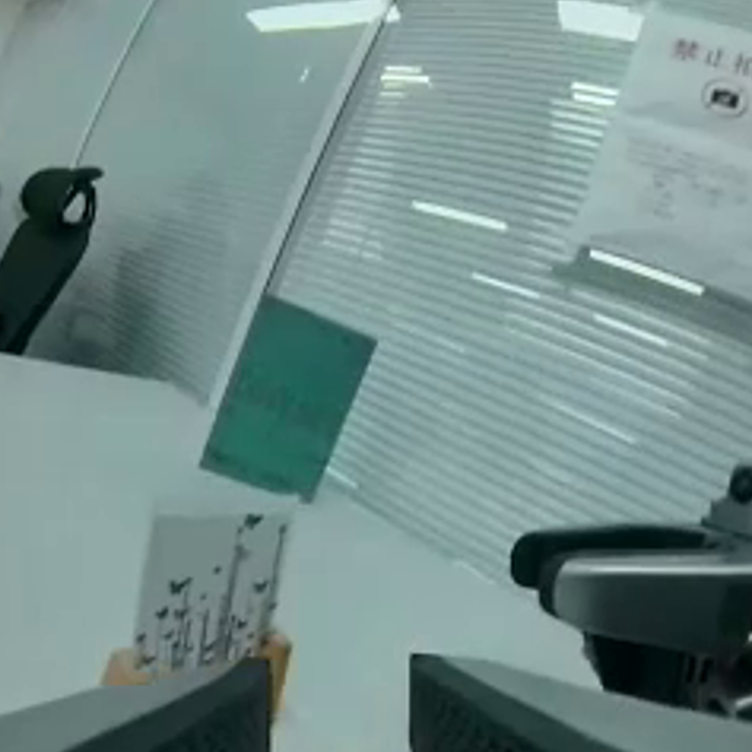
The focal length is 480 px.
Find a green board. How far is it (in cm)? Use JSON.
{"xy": [303, 366], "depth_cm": 63.7}
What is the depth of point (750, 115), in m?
0.52
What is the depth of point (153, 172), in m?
1.21
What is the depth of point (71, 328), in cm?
138.9
